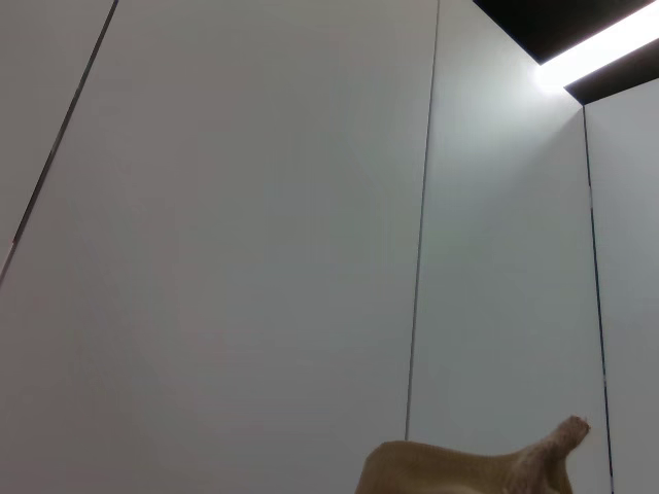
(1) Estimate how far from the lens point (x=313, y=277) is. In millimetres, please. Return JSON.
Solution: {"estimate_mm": 629}
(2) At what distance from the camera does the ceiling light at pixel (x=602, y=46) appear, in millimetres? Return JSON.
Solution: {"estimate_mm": 1167}
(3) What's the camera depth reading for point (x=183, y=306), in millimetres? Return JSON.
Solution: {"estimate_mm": 531}
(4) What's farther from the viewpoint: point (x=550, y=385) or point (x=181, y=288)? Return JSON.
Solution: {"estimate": "point (x=550, y=385)"}
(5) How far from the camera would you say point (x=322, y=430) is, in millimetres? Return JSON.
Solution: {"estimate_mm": 594}
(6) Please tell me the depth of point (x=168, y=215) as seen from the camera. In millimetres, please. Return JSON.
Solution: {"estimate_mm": 541}
